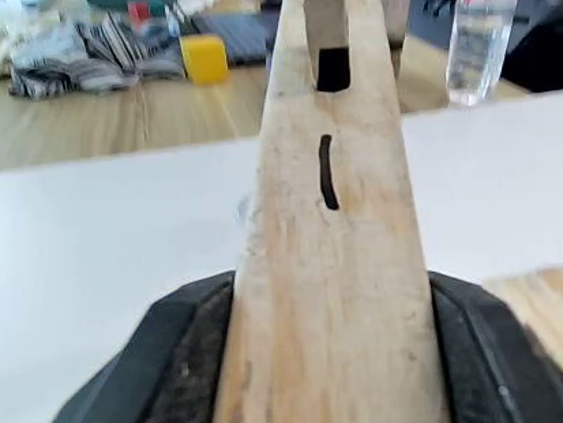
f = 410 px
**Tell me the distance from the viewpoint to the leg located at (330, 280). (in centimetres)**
Depth: 8.9 centimetres.

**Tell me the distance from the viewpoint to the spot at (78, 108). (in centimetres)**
Depth: 49.9 centimetres.

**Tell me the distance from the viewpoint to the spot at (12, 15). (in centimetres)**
Depth: 66.9 centimetres.

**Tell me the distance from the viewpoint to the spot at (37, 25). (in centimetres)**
Depth: 62.7 centimetres.

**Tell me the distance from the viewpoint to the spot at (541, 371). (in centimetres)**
Depth: 5.6 centimetres.

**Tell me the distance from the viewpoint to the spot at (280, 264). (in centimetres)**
Depth: 9.3 centimetres.

